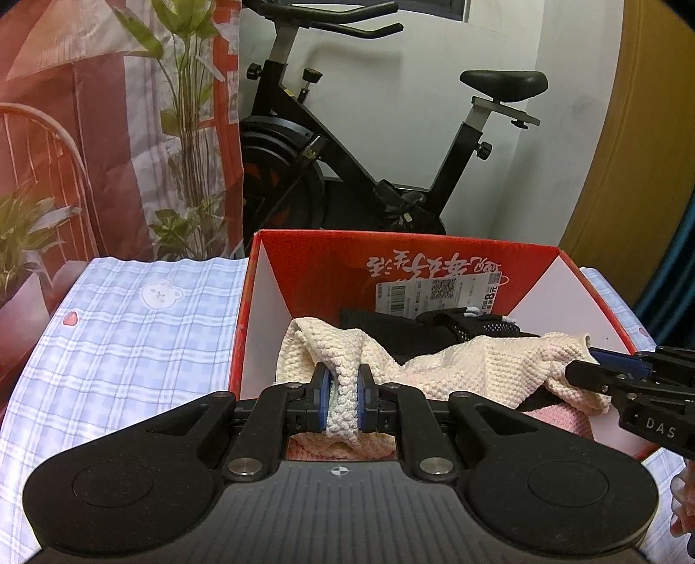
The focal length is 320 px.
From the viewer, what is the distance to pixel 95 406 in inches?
9.45

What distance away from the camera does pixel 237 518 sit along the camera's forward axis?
4.3cm

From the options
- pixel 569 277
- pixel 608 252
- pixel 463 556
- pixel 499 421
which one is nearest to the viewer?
pixel 463 556

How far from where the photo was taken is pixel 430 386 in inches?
6.01

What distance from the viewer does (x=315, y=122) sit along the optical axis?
854 mm

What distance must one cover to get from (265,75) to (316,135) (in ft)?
0.80

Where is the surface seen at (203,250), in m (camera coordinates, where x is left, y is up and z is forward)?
(0.353, 0.111, 0.782)

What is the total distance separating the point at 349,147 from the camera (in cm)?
113.0

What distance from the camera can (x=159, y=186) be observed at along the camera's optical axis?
1.829 feet

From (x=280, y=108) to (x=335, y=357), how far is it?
3.005 ft

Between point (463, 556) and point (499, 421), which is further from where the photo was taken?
point (499, 421)

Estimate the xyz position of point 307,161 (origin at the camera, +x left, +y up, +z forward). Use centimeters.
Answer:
(9.7, 39.4, 90.2)

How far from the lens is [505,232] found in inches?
43.02

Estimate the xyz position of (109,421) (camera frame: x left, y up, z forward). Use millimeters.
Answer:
(221, -122, 234)

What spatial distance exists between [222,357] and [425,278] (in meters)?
0.21

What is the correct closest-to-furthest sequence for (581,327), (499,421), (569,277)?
(499,421) → (581,327) → (569,277)

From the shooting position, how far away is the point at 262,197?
1010mm

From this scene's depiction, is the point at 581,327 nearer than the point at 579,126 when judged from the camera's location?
Yes

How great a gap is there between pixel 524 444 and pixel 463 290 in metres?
0.26

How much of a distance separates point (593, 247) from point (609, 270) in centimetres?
9.4

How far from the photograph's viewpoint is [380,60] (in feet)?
2.99

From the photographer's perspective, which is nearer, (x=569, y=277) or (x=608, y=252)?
(x=569, y=277)

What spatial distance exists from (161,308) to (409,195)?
64.1cm
